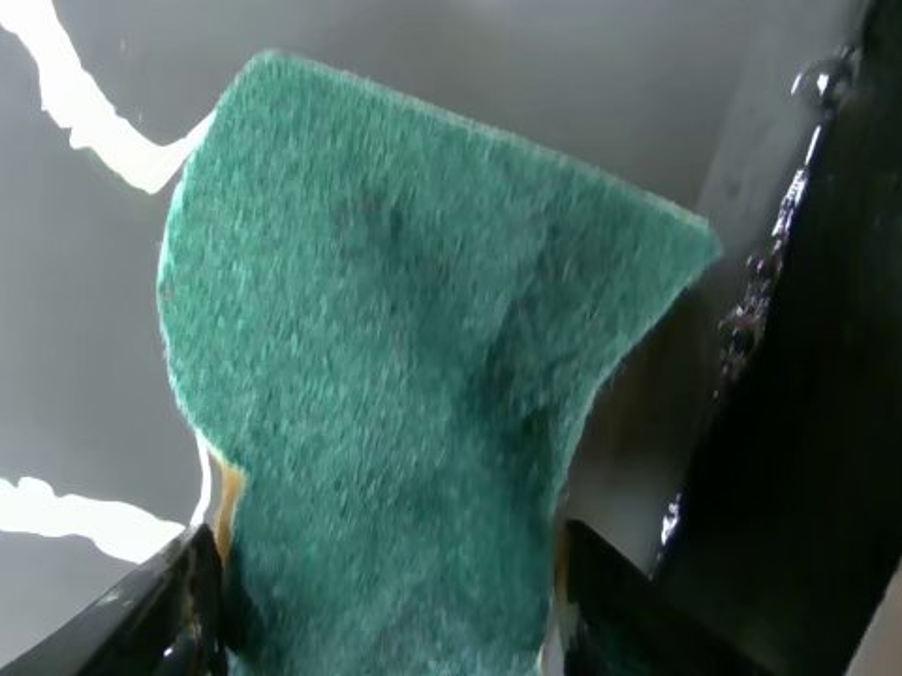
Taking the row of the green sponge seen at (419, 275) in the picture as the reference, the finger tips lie below it.
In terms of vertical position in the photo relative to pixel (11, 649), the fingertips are further up.
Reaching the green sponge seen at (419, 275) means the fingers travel 0 in right, 2 in up and 0 in forward.
